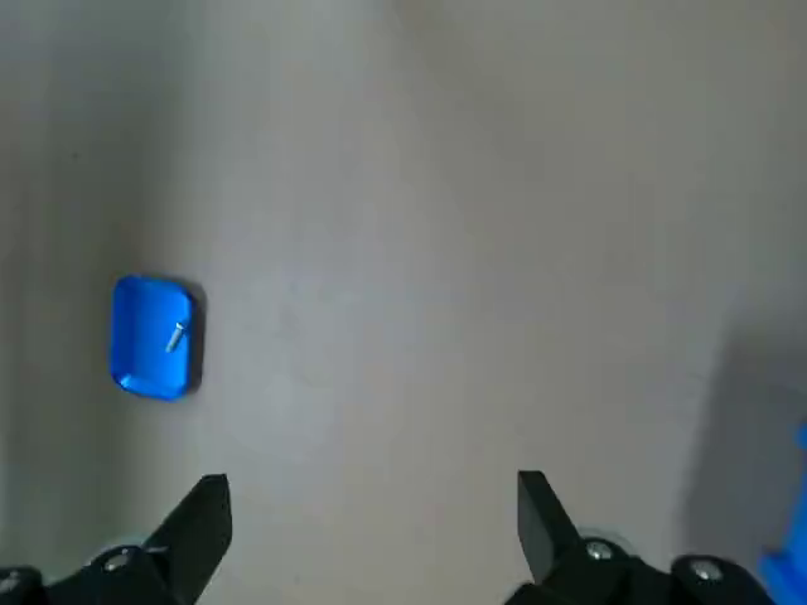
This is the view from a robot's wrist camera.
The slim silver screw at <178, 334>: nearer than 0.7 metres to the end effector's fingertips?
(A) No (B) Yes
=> (B)
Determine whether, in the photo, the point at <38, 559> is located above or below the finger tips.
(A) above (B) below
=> (B)
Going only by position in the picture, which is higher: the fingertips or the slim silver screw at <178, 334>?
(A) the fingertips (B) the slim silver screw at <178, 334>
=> (B)
